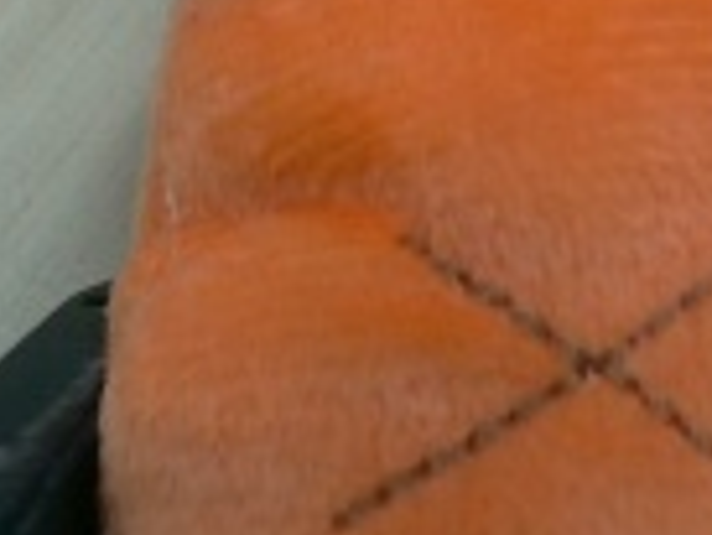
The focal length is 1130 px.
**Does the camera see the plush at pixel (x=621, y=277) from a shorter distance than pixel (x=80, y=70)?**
Yes.

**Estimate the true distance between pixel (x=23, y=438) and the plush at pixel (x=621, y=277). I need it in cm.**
3.7 centimeters.

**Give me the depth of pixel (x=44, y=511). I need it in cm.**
7.0 centimeters.

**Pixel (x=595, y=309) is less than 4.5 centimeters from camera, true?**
No.

